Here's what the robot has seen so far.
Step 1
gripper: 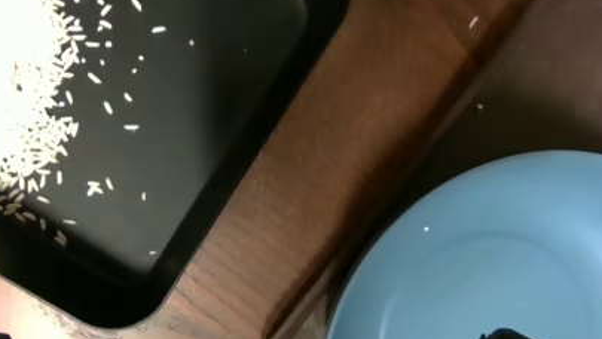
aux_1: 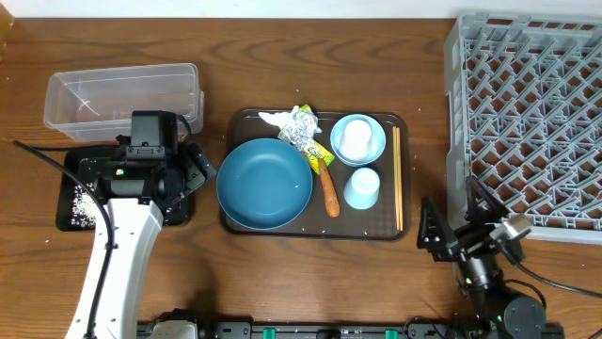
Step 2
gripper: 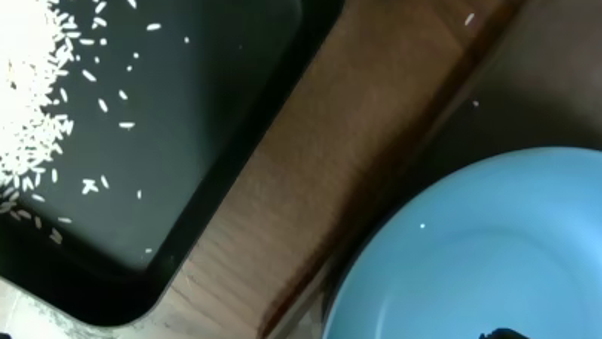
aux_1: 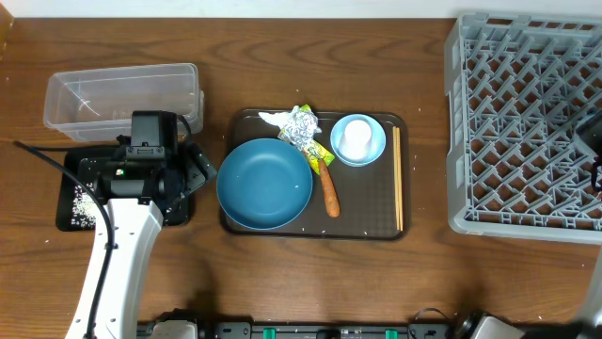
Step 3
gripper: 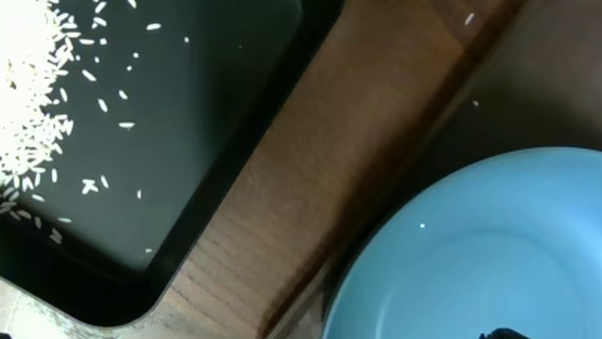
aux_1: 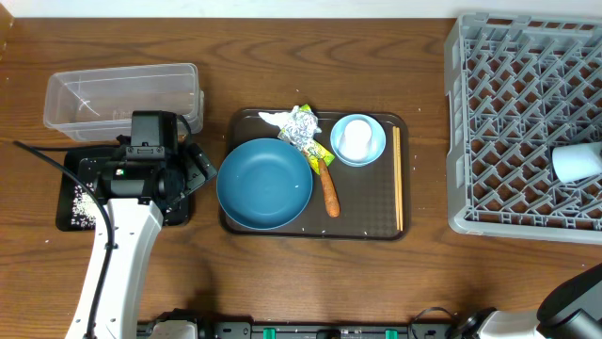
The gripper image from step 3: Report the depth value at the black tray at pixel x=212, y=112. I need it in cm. About 22.9 cm.
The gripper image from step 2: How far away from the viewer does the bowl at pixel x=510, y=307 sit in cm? Maybe 26.6 cm.
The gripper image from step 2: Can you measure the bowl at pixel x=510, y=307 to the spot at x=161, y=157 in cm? About 19.8 cm.
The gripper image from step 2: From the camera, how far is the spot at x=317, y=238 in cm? About 24.6 cm from the camera.
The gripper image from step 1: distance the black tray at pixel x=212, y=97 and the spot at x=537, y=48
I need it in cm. It comes to 16.7 cm.
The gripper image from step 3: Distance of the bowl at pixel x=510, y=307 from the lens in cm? About 26.6 cm from the camera.
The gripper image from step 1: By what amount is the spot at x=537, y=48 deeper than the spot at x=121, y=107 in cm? 3.9 cm farther.
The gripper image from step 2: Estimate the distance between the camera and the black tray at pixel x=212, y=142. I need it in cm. 23.0 cm or so.
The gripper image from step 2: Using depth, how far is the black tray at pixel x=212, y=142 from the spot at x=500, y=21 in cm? 15.8 cm or so.
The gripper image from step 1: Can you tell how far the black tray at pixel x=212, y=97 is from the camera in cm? Maybe 23.0 cm.
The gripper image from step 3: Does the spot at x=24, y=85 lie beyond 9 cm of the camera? yes
